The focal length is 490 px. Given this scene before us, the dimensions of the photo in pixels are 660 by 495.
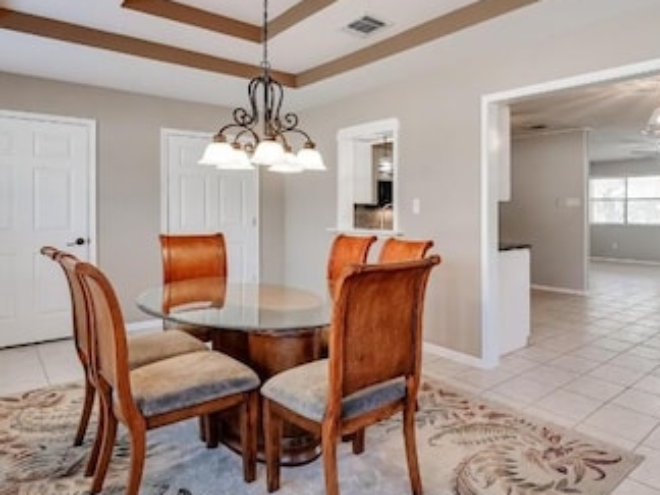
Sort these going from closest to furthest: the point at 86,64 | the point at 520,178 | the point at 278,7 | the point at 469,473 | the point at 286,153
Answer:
the point at 469,473 < the point at 286,153 < the point at 278,7 < the point at 86,64 < the point at 520,178

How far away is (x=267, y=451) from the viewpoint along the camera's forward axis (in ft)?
7.37

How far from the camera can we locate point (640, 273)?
7801mm

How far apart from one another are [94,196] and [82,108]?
2.64 ft

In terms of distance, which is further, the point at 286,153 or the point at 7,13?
the point at 7,13

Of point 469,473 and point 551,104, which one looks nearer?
point 469,473

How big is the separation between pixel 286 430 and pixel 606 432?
1.64 m

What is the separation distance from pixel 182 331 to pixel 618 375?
2854 mm

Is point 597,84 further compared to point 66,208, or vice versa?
point 66,208

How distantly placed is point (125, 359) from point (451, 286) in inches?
95.6

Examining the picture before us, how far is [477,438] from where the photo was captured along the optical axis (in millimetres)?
2501

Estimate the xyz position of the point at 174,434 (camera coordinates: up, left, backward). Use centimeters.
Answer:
(-97, 75, -297)

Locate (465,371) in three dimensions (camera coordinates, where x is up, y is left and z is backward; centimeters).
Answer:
(-91, -102, -355)

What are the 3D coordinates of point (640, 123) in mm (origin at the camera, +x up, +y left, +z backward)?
(1669, -4159, -5660)

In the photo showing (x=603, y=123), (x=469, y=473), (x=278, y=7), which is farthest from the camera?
(x=603, y=123)

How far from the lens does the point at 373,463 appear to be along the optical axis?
2398 mm

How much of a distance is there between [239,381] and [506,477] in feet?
4.04

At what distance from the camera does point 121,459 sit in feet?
9.02

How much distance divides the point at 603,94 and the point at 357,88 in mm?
2510

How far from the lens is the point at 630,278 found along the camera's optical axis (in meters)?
7.42

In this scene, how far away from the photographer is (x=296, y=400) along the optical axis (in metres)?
2.04

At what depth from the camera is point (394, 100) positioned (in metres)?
4.34

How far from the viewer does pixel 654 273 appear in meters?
7.73
